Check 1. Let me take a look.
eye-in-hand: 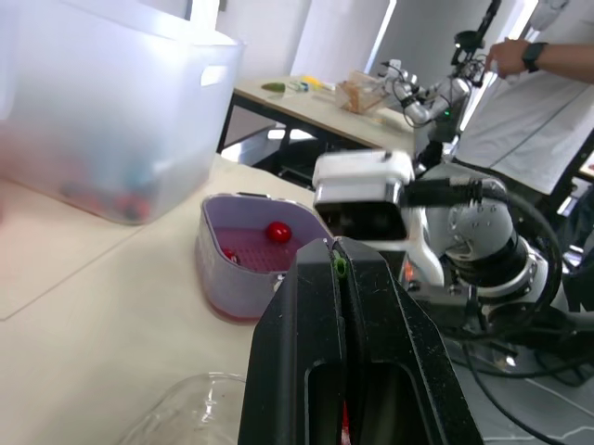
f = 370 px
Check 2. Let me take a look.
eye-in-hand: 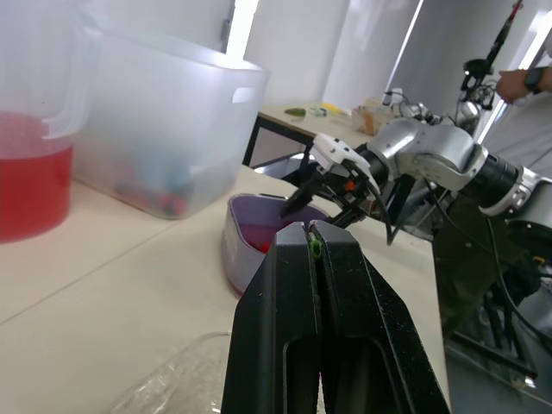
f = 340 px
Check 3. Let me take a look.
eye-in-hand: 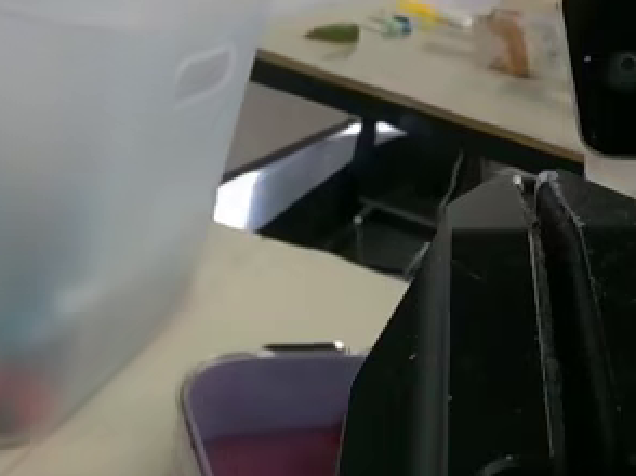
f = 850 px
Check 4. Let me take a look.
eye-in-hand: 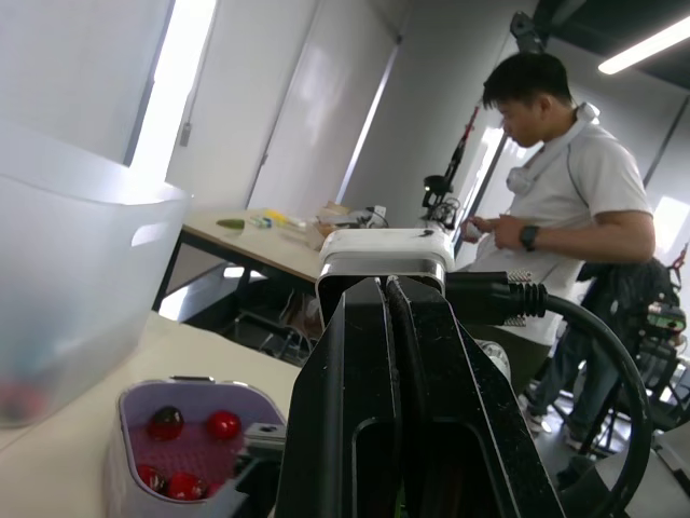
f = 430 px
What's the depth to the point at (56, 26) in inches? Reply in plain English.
The point at (56, 26) is at a depth of 34.0 in.
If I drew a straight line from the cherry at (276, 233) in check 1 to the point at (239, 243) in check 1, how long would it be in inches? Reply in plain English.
From the cherry at (276, 233) in check 1 to the point at (239, 243) in check 1 it is 1.8 in.
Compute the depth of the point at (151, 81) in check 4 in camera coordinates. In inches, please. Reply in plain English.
Along the camera's viewing axis, the point at (151, 81) in check 4 is 46.6 in out.
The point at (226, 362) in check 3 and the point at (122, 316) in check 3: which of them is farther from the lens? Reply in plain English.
Measured from the camera, the farther of the point at (226, 362) in check 3 and the point at (122, 316) in check 3 is the point at (122, 316) in check 3.
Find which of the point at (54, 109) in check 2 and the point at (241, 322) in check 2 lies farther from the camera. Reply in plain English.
When the point at (54, 109) in check 2 and the point at (241, 322) in check 2 are compared by camera distance, the farther is the point at (54, 109) in check 2.
